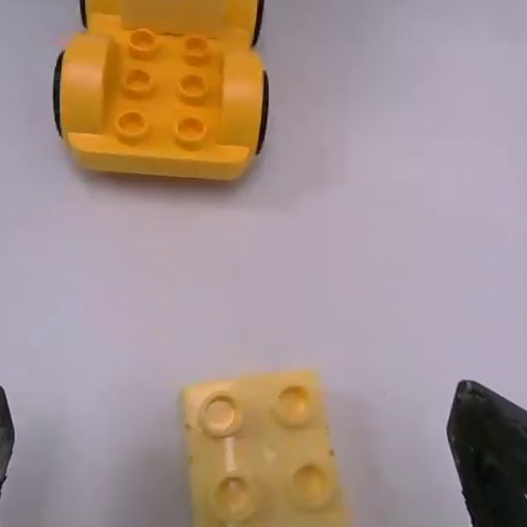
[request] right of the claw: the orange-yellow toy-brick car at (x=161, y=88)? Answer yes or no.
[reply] no
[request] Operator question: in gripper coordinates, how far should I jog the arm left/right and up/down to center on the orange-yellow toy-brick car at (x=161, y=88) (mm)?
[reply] Shift 21 mm left and 47 mm up.
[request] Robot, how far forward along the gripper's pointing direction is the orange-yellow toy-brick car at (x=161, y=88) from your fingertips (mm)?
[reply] 80 mm more.
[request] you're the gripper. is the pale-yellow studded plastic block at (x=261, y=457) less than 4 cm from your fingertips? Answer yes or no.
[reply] yes
